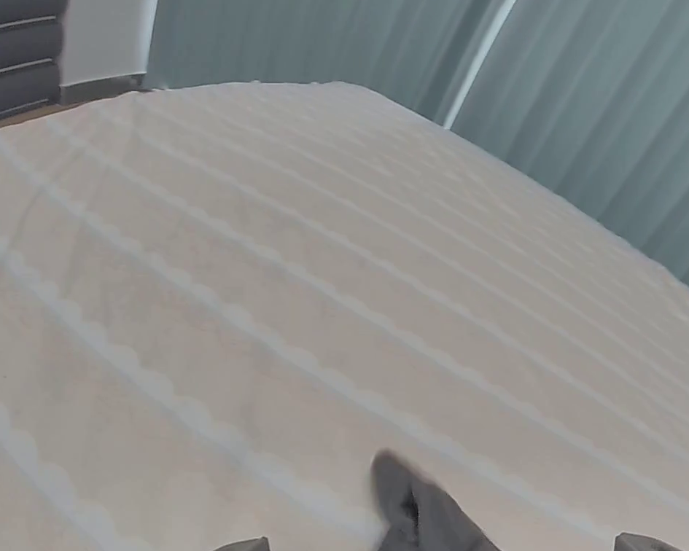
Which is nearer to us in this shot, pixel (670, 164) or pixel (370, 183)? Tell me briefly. Pixel (370, 183), I think.
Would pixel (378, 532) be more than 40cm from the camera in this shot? No.
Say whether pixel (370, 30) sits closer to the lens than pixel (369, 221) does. No.
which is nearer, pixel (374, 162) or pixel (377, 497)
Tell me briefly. pixel (377, 497)
